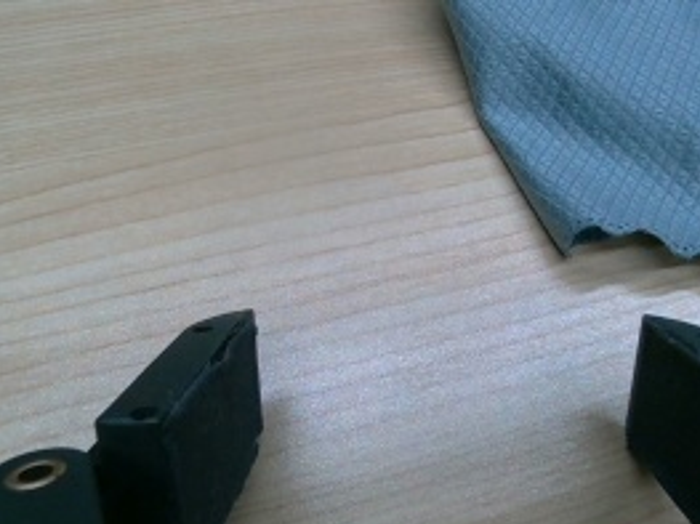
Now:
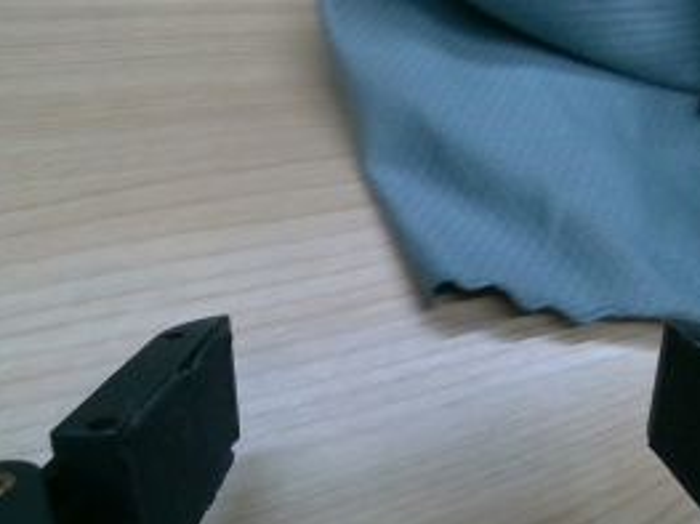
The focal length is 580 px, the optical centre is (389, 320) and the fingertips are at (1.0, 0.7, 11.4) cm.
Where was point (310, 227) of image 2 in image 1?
[429, 177]
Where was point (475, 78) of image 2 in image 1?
[602, 10]
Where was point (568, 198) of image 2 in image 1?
out of view
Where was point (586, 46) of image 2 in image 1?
out of view
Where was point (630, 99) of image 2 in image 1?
out of view
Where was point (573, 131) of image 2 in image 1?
out of view
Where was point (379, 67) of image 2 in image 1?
[496, 5]
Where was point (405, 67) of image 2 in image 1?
[525, 3]
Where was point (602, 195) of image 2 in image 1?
out of view
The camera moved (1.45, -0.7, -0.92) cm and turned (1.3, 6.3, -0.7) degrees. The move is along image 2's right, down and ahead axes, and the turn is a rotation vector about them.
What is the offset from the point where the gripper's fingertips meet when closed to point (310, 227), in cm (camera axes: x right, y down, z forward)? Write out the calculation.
In image 1: (429, 177)
Lens distortion: small
Corrected for the turn = (429, 177) rotated by (-1.3, -6.3, 0.7) degrees = (367, 191)
Shift in x = 367 − 310 = 57 px
Pixels from centre = 367 − 389 = -22 px
Depth = (focal length × move right − pixels from centre × move ahead) / shift = (580 × 1.45 − (-22) × (-0.92)) / 57 = (841 − 20.24) / 57 = 820.76 / 57 = 14.4 cm
Right of the camera = (x − centre x) × depth / focal length = (310 − 389) × 14.4 / 580 = -2.0 cm
Down from the camera = (y − centre y) × depth / focal length = (227 − 320) × 14.4 / 580 = -2.3 cm
From the fingertips = (right, down, depth) − fingertips = (-2.0, -2.3, 14.4) − (1.0, 0.7, 11.4) = (-3.0, -3.0, 3.0) cm
Between the fingers? no
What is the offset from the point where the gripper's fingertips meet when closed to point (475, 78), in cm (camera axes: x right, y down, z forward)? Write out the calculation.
In image 1: (602, 10)
Lens distortion: small
Corrected for the turn = (602, 10) rotated by (-1.3, -6.3, 0.7) degrees = (534, 39)
Shift in x = 534 − 475 = 59 px
Pixels from centre = 534 − 389 = 145 px
Depth = (focal length × move right − pixels from centre × move ahead) / shift = (580 × 1.45 − 145 × (-0.92)) / 59 = (841 − (-133.4)) / 59 = 974.4 / 59 = 16.5 cm
Right of the camera = (x − centre x) × depth / focal length = (475 − 389) × 16.5 / 580 = 2.4 cm
Down from the camera = (y − centre y) × depth / focal length = (78 − 320) × 16.5 / 580 = -6.9 cm
From the fingertips = (right, down, depth) − fingertips = (2.4, -6.9, 16.5) − (1.0, 0.7, 11.4) = (1.4, -7.6, 5.1) cm
Between the fingers? no
